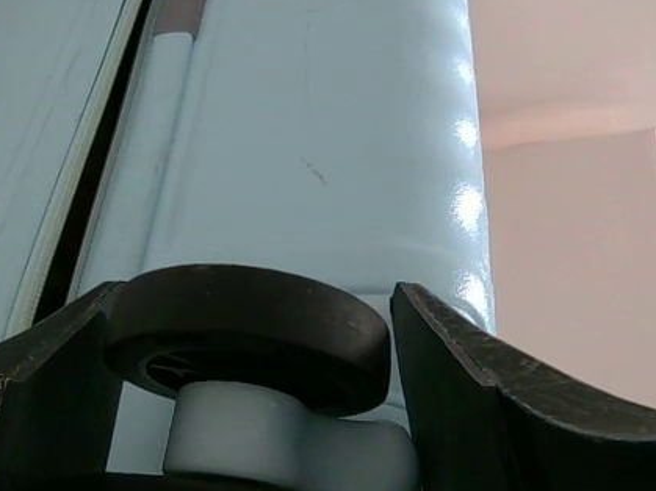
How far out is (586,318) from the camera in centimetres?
91.0

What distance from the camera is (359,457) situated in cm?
11.0

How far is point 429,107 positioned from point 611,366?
0.810 metres

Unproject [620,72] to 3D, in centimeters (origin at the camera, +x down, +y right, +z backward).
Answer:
(-24.3, 40.9, -87.6)

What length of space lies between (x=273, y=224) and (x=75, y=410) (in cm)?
7.7

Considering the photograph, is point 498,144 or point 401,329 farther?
point 498,144

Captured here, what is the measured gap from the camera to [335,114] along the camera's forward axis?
18.5 centimetres

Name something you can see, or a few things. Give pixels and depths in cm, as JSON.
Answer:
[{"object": "luggage", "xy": [313, 78], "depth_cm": 19.4}]

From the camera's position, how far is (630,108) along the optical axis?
0.973 meters

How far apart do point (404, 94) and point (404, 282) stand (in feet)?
0.211

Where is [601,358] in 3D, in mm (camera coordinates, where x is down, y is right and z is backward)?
(159, 384, -890)

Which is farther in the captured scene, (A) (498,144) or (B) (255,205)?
(A) (498,144)

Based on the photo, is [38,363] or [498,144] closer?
[38,363]

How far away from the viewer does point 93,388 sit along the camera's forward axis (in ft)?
0.380

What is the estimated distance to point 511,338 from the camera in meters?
0.946

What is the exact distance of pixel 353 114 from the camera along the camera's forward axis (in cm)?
18.5

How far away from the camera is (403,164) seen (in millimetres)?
176
